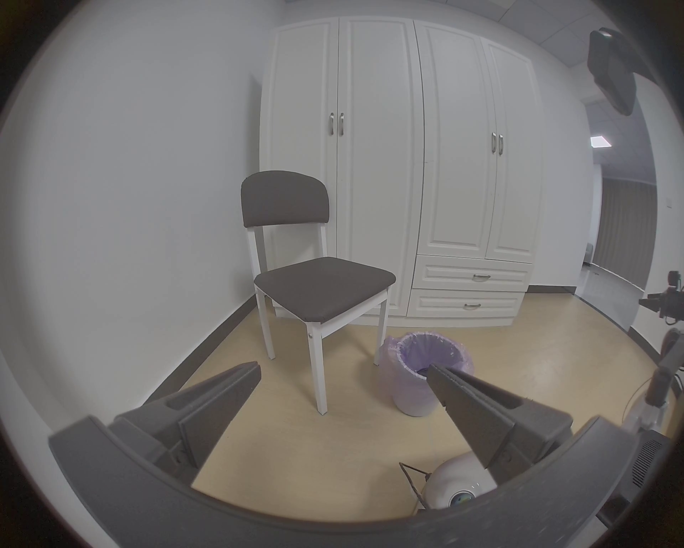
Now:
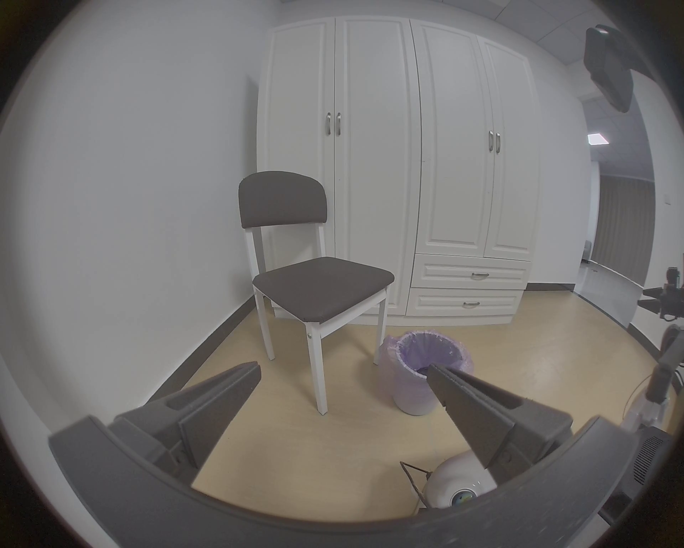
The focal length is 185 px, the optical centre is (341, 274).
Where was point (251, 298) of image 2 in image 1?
[252, 297]
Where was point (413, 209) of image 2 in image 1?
[415, 210]
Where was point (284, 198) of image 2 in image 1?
[287, 197]
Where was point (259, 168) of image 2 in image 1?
[261, 168]
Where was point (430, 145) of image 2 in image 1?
[433, 146]
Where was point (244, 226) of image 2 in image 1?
[246, 225]
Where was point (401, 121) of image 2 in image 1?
[403, 122]
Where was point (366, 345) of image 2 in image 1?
[366, 346]
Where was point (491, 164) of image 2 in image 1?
[493, 166]
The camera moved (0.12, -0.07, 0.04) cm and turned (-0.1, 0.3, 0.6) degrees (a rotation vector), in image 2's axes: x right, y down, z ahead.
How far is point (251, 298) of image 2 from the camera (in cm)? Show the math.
In image 1: (252, 297)
Lens distortion: small
Corrected for the turn = (252, 297) rotated by (0.1, -0.3, -0.6) degrees = (251, 298)
Shift in x = 251 − 251 = 0 px, too small to triangulate
Depth by eye ≈ 121.3 cm
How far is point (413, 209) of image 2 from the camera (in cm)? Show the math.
In image 1: (415, 210)
Lens distortion: small
Corrected for the turn = (415, 210) rotated by (0.1, -0.3, -0.6) degrees = (413, 209)
Shift in x = 413 − 413 = 0 px, too small to triangulate
Depth by eye ≈ 81.0 cm
